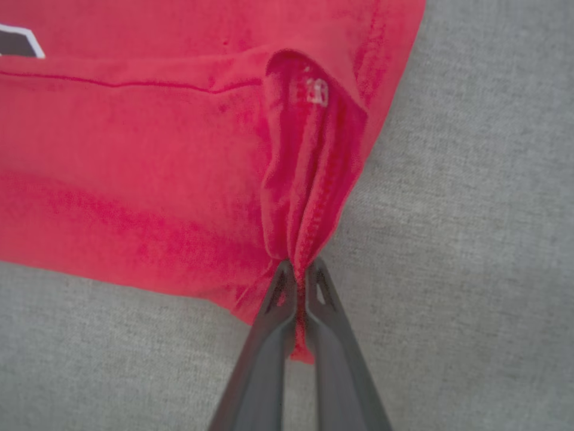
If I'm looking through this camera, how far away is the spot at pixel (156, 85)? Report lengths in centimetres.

11.3

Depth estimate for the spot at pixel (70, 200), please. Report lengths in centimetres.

11.8

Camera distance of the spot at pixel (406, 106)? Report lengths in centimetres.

10.6

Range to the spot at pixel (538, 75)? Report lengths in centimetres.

10.5

